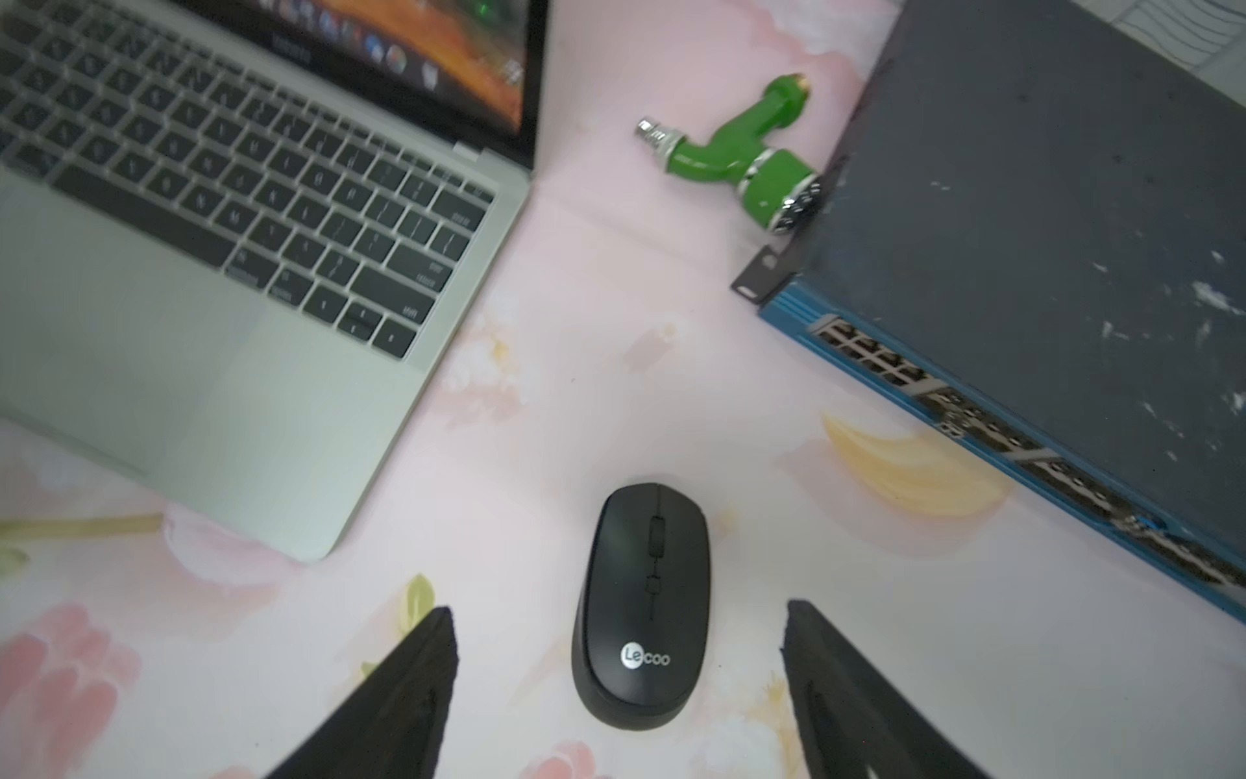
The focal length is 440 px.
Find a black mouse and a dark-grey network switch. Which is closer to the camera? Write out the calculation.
Black mouse: pixel (640, 608), depth ≈ 19.2 cm
Dark-grey network switch: pixel (1045, 236), depth ≈ 25.3 cm
Depths: 19.2 < 25.3
Answer: black mouse
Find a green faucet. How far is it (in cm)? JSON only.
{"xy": [741, 156], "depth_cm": 25.7}
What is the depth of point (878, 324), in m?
0.23
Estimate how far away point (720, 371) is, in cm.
25.4
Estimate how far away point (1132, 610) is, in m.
0.26
